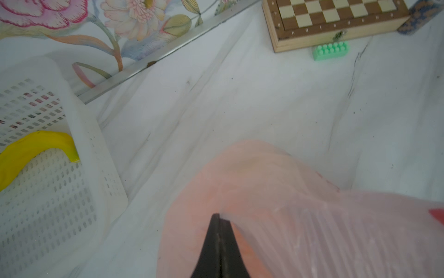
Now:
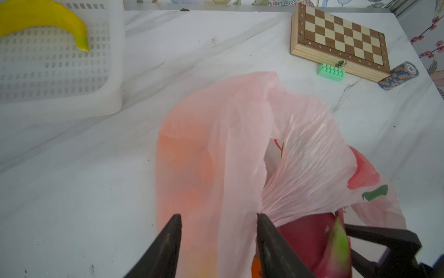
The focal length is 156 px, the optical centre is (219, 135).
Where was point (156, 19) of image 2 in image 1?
[128, 90]
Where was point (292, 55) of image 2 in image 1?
[278, 53]
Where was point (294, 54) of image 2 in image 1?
[280, 51]
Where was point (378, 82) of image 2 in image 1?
[397, 30]
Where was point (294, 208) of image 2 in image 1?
out of view
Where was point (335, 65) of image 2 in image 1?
[333, 40]
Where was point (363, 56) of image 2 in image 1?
[365, 12]
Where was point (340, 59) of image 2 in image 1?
[337, 31]
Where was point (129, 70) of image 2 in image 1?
[123, 157]
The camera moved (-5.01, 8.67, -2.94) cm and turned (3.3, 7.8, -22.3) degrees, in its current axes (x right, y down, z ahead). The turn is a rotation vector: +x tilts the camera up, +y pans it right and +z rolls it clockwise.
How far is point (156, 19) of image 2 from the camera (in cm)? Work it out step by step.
In image 1: (128, 90)
Lens distortion: small, but non-square pixels can throw off triangulation
Estimated depth ≈ 32.4 cm
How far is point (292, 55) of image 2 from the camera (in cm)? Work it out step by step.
In image 1: (278, 53)
Lens distortion: small, but non-square pixels can throw off triangulation
Estimated depth ≈ 36.4 cm
